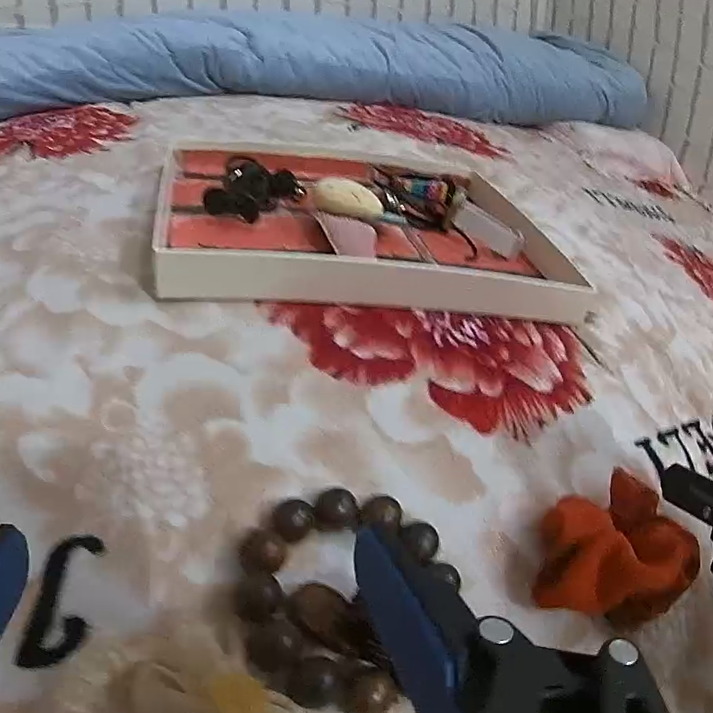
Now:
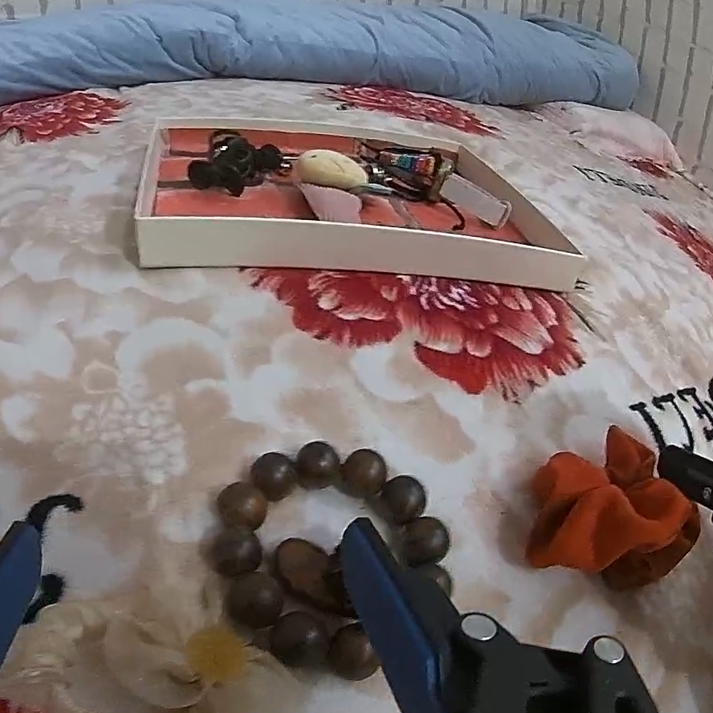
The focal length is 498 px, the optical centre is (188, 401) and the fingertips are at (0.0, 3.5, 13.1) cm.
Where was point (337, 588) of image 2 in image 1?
[355, 631]
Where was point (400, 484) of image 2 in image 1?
[415, 530]
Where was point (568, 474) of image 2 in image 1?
[575, 517]
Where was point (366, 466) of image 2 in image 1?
[383, 512]
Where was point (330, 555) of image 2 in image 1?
[348, 602]
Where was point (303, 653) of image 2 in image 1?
[320, 695]
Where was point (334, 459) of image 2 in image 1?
[352, 505]
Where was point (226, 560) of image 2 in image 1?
[246, 604]
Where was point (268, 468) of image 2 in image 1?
[288, 513]
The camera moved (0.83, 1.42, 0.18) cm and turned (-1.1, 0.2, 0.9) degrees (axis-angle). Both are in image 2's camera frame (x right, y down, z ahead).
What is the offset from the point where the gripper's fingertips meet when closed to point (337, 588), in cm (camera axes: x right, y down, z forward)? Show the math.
In image 1: (355, 631)
Lens distortion: too large to triangulate
Estimated depth ≈ 15.7 cm
Right of the camera ≈ 5.1 cm
Down from the camera ≈ 6.4 cm
Offset = (right, down, depth) − fingertips = (5.1, 6.4, 15.7) − (0.0, 3.5, 13.1) = (5.1, 2.9, 2.6) cm
Is that point where the fingertips would close? no
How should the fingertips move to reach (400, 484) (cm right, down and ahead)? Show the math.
In image 1: (415, 530)
Lens distortion: too large to triangulate
Estimated depth ≈ 17.9 cm
Right of the camera ≈ 8.2 cm
Down from the camera ≈ 3.2 cm
Offset = (right, down, depth) − fingertips = (8.2, 3.2, 17.9) − (0.0, 3.5, 13.1) = (8.2, -0.3, 4.8) cm
Is that point where the fingertips would close? no
